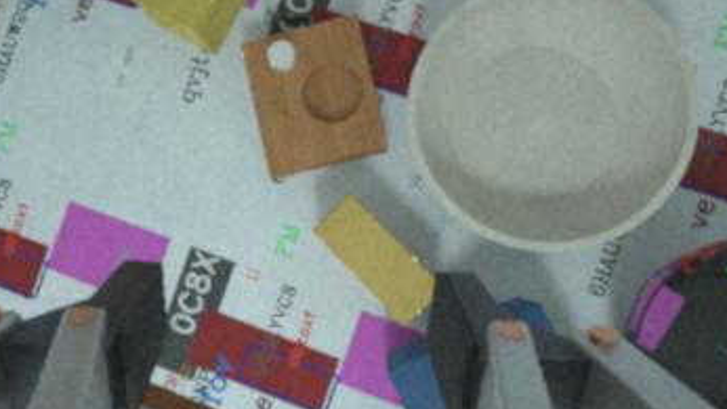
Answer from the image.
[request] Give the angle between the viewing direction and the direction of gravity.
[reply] ~5°
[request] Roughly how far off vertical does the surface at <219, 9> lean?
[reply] ~1°
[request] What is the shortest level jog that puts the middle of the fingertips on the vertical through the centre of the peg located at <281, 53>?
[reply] ~11cm
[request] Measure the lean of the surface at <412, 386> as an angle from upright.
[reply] ~90°
